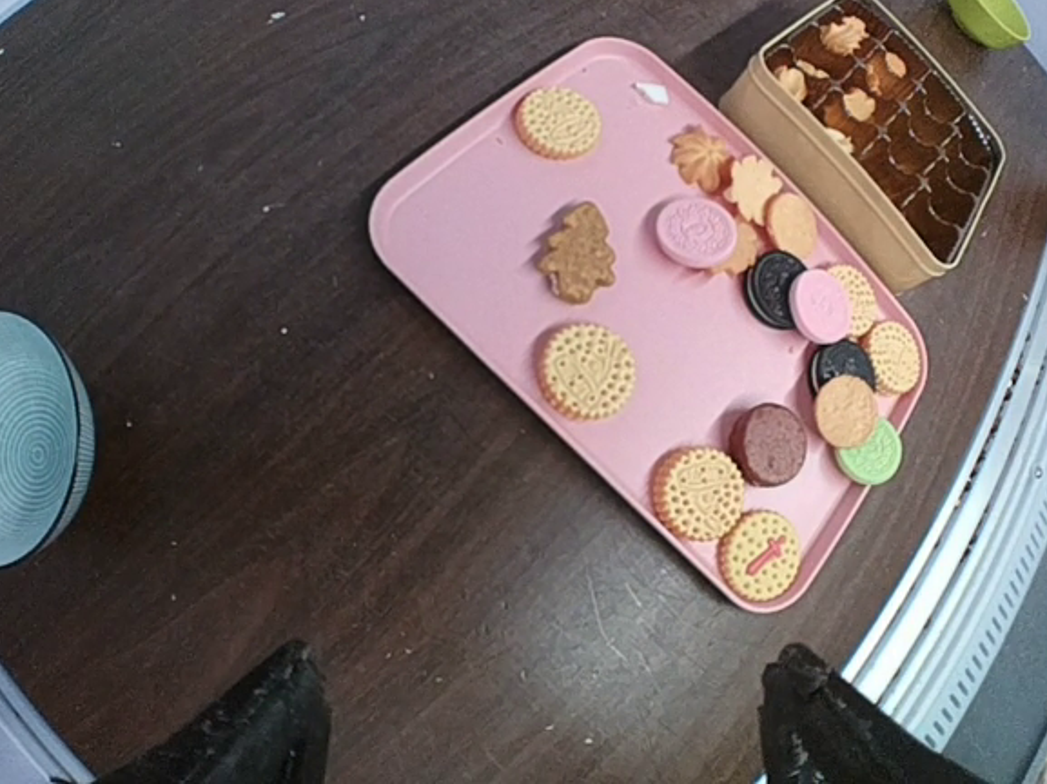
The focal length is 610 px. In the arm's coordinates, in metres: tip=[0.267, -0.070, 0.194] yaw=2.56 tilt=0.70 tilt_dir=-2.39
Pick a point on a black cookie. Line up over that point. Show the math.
Black cookie: pixel (842, 358)
Spot straight below the gripper: (467, 579)
Offset right in the image ≈ 0.212 m
Offset up in the image ≈ 0.116 m
Image right, in the arm's axes = (cos(yaw), sin(yaw)) = (cos(2.56), sin(2.56)) = (-0.836, 0.549)
Image up, in the arm's axes = (-sin(yaw), cos(yaw)) = (-0.549, -0.836)
Move = offset right × image right + offset up × image up = 0.212 × (-0.836, 0.549) + 0.116 × (-0.549, -0.836) = (-0.241, 0.019) m
New position = tip + move = (0.267, -0.070) + (-0.241, 0.019) = (0.026, -0.051) m
Length of the move = √((-0.241)² + 0.019²) = 0.242 m
Lined up before the move (within 0.02 m)? 0.242 ≥ 0.02, so no
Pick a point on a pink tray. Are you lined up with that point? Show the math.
Pink tray: pixel (459, 225)
Spot straight below the gripper: (467, 579)
Offset right in the image ≈ -0.009 m
Offset up in the image ≈ 0.176 m
Image right, in the arm's axes = (cos(yaw), sin(yaw)) = (cos(2.56), sin(2.56)) = (-0.836, 0.549)
Image up, in the arm's axes = (-sin(yaw), cos(yaw)) = (-0.549, -0.836)
Move = offset right × image right + offset up × image up = -0.009 × (-0.836, 0.549) + 0.176 × (-0.549, -0.836) = (-0.089, -0.152) m
New position = tip + move = (0.267, -0.070) + (-0.089, -0.152) = (0.178, -0.222) m
Length of the move = √((-0.089)² + (-0.152)²) = 0.176 m
Lined up (within 0.02 m)? 0.176 ≥ 0.02, so no
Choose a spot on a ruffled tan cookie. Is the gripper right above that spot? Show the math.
Ruffled tan cookie: pixel (701, 156)
Spot straight below the gripper: (467, 579)
Offset right in the image ≈ 0.129 m
Offset up in the image ≈ 0.235 m
Image right, in the arm's axes = (cos(yaw), sin(yaw)) = (cos(2.56), sin(2.56)) = (-0.836, 0.549)
Image up, in the arm's axes = (-sin(yaw), cos(yaw)) = (-0.549, -0.836)
Move = offset right × image right + offset up × image up = 0.129 × (-0.836, 0.549) + 0.235 × (-0.549, -0.836) = (-0.237, -0.126) m
New position = tip + move = (0.267, -0.070) + (-0.237, -0.126) = (0.030, -0.196) m
Length of the move = √((-0.237)² + (-0.126)²) = 0.268 m
Lined up (within 0.02 m)? 0.268 ≥ 0.02, so no
